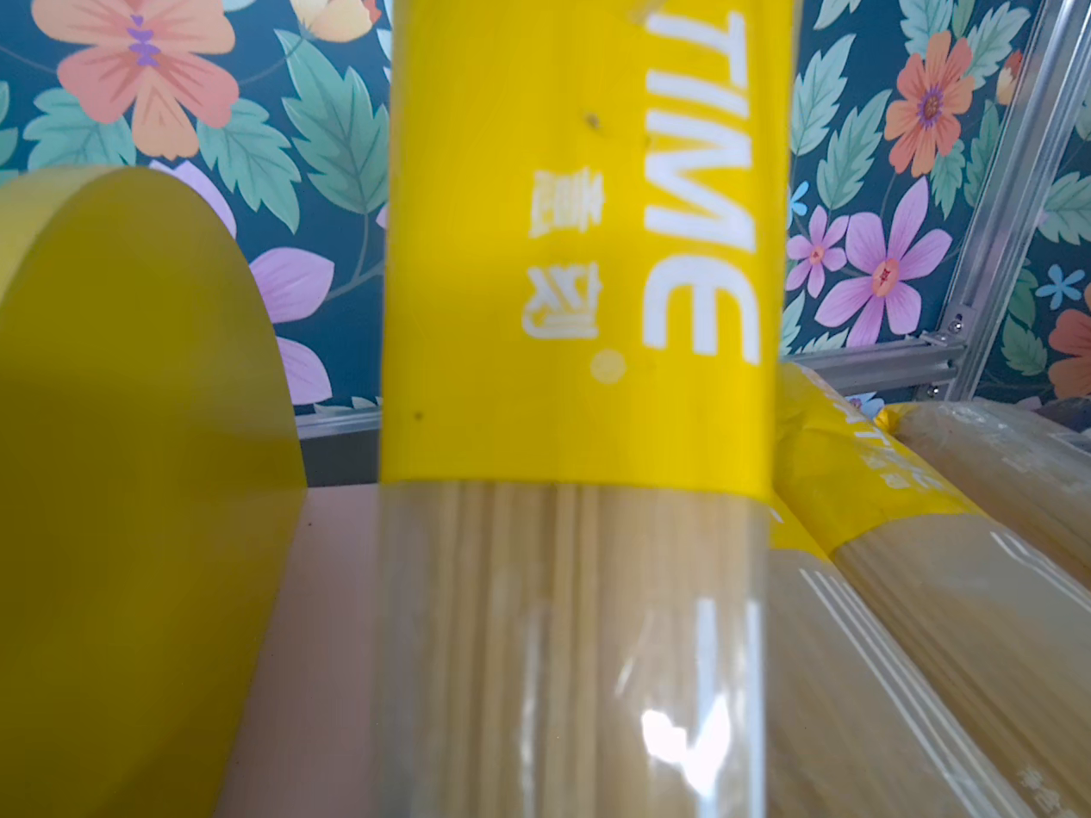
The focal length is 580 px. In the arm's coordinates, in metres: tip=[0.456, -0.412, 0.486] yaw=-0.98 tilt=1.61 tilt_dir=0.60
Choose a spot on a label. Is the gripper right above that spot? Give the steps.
Label: pixel (595, 54)
Going straight down, the gripper lands at: (566, 783)
Gap right in the picture ≈ -0.003 m
Gap up in the picture ≈ 0.013 m
Picture right, in the arm's axes = (cos(yaw), sin(yaw)) = (cos(-0.98), sin(-0.98)) = (0.557, -0.830)
Picture up, in the arm's axes = (-sin(yaw), cos(yaw)) = (0.830, 0.557)
Move = gap right × picture right + gap up × picture up = -0.003 × (0.557, -0.830) + 0.013 × (0.830, 0.557) = (0.009, 0.010) m
Target = tip + move = (0.456, -0.412) + (0.009, 0.010) = (0.465, -0.402) m
Length of the move = √(0.009² + 0.010²) = 0.013 m
Lined up (within 0.02 m)? 0.013 < 0.02, so yes
